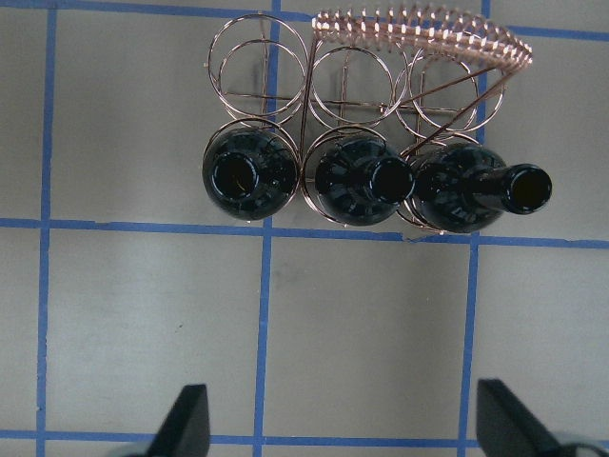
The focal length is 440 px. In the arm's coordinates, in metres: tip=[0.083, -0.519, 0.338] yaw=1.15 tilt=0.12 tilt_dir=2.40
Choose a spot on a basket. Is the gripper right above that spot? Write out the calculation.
Basket: at (256, 57)
Going straight down, the gripper lands at: (307, 284)
Error right in the image ≈ -0.054 m
Error up in the image ≈ 0.254 m
Image right, in the arm's axes = (cos(yaw), sin(yaw)) = (cos(1.15), sin(1.15)) = (0.408, 0.913)
Image up, in the arm's axes = (-sin(yaw), cos(yaw)) = (-0.913, 0.408)
Move = error right × image right + error up × image up = -0.054 × (0.408, 0.913) + 0.254 × (-0.913, 0.408) = (-0.254, 0.054) m
Goal = tip + move = (0.083, -0.519) + (-0.254, 0.054) = (-0.171, -0.465) m
Distance to move = √((-0.254)² + 0.054²) = 0.260 m
Lined up (within 0.02 m)? 0.260 ≥ 0.02, so no
